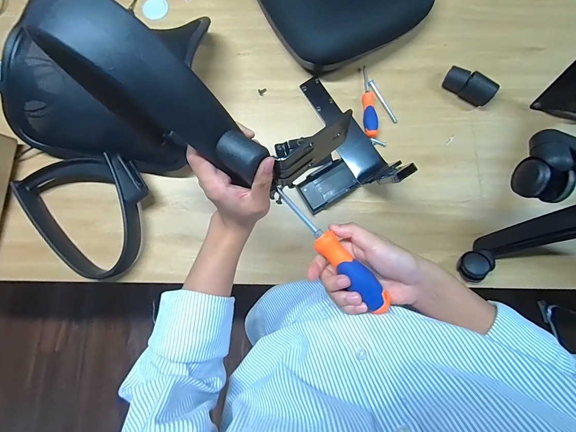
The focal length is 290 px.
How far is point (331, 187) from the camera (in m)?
0.636
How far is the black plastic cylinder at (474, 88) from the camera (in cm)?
67.4
